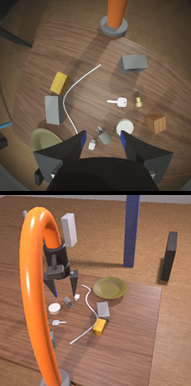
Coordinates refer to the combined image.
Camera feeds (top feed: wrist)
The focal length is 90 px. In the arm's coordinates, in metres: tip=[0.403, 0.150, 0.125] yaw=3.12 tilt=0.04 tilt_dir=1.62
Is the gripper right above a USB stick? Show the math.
USB stick: pixel (92, 145)
Spot straight below the gripper: (103, 118)
Offset right in the image ≈ -0.033 m
Offset up in the image ≈ -0.086 m
Image right, in the arm's axes = (cos(yaw), sin(yaw)) = (cos(3.12), sin(3.12)) = (-1.000, 0.022)
Image up, in the arm's axes = (-sin(yaw), cos(yaw)) = (-0.022, -1.000)
Move = offset right · image right + offset up · image up = -0.033 · (-1.000, 0.022) + (-0.086) · (-0.022, -1.000) = (0.035, 0.085) m
Goal = tip + move = (0.403, 0.150) + (0.035, 0.085) = (0.438, 0.235) m
Length of the move = √(0.035² + 0.085²) = 0.092 m
Lined up (within 0.02 m)? 0.092 ≥ 0.02, so no
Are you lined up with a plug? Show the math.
Plug: pixel (104, 135)
Spot straight below the gripper: (103, 118)
Offset right in the image ≈ 0.003 m
Offset up in the image ≈ -0.036 m
Image right, in the arm's axes = (cos(yaw), sin(yaw)) = (cos(3.12), sin(3.12)) = (-1.000, 0.022)
Image up, in the arm's axes = (-sin(yaw), cos(yaw)) = (-0.022, -1.000)
Move = offset right · image right + offset up · image up = 0.003 · (-1.000, 0.022) + (-0.036) · (-0.022, -1.000) = (-0.002, 0.036) m
Goal = tip + move = (0.403, 0.150) + (-0.002, 0.036) = (0.401, 0.186) m
Length of the move = √((-0.002)² + 0.036²) = 0.036 m
Lined up (within 0.02 m)? 0.036 ≥ 0.02, so no
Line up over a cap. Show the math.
Cap: pixel (124, 126)
Spot straight below the gripper: (103, 118)
Offset right in the image ≈ 0.059 m
Offset up in the image ≈ -0.019 m
Image right, in the arm's axes = (cos(yaw), sin(yaw)) = (cos(3.12), sin(3.12)) = (-1.000, 0.022)
Image up, in the arm's axes = (-sin(yaw), cos(yaw)) = (-0.022, -1.000)
Move = offset right · image right + offset up · image up = 0.059 · (-1.000, 0.022) + (-0.019) · (-0.022, -1.000) = (-0.059, 0.020) m
Goal = tip + move = (0.403, 0.150) + (-0.059, 0.020) = (0.344, 0.170) m
Length of the move = √((-0.059)² + 0.020²) = 0.062 m
Lined up before the move (within 0.02 m)? 0.062 ≥ 0.02, so no
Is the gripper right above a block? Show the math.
Block: pixel (156, 122)
Spot straight below the gripper: (103, 118)
Offset right in the image ≈ 0.136 m
Offset up in the image ≈ 0.000 m
Image right, in the arm's axes = (cos(yaw), sin(yaw)) = (cos(3.12), sin(3.12)) = (-1.000, 0.022)
Image up, in the arm's axes = (-sin(yaw), cos(yaw)) = (-0.022, -1.000)
Move = offset right · image right + offset up · image up = 0.136 · (-1.000, 0.022) + 0.000 · (-0.022, -1.000) = (-0.136, 0.003) m
Goal = tip + move = (0.403, 0.150) + (-0.136, 0.003) = (0.267, 0.153) m
Length of the move = √((-0.136)² + 0.003²) = 0.136 m
Lined up (within 0.02 m)? 0.136 ≥ 0.02, so no
